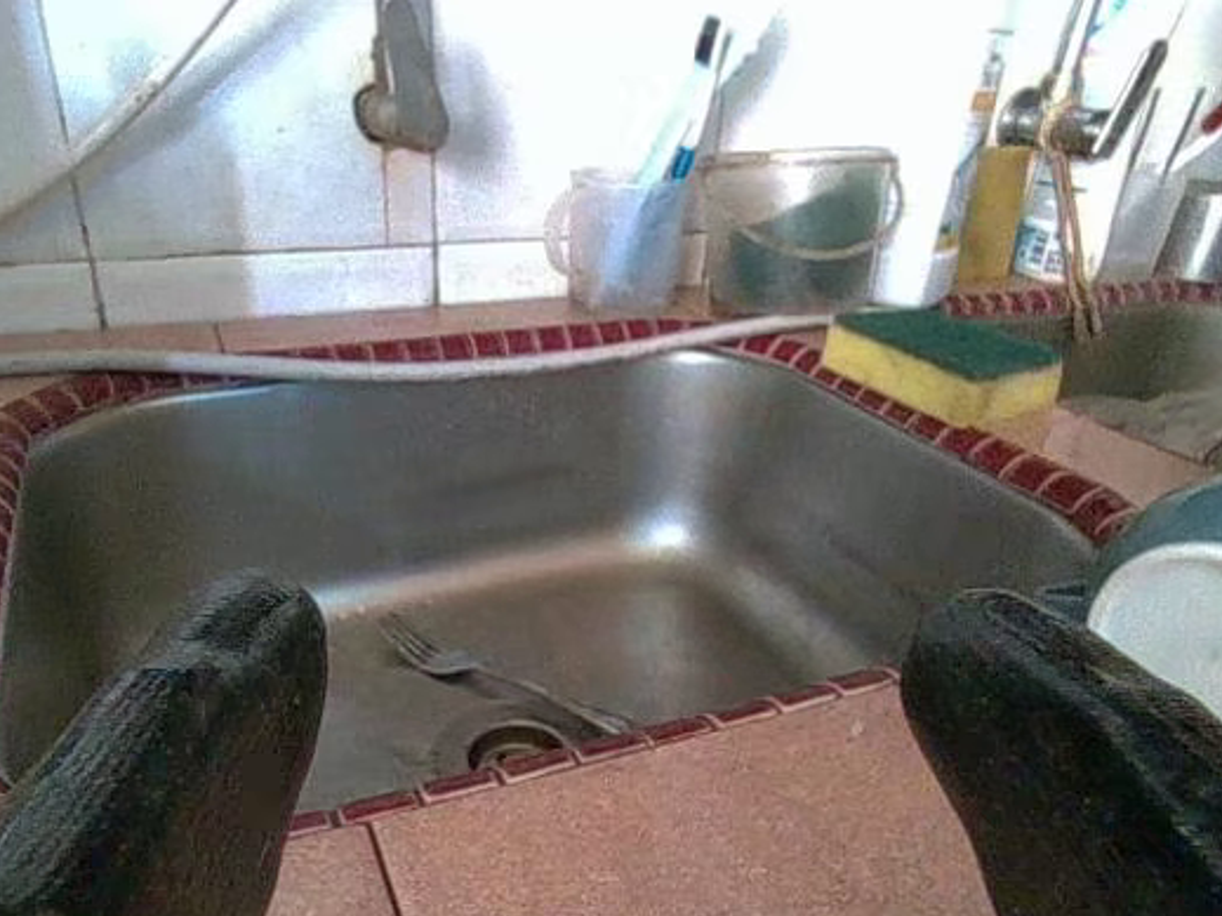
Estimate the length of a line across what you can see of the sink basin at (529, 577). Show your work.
Physical size ≈ 39.4 cm
Edges: (3, 620), (1076, 533)
Size in the image = sqrt((1076 - 3)^2 + (620 - 533)^2) = 1077 px
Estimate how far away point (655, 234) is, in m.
0.551
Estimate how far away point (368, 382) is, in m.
0.493
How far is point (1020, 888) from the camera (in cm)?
8.1
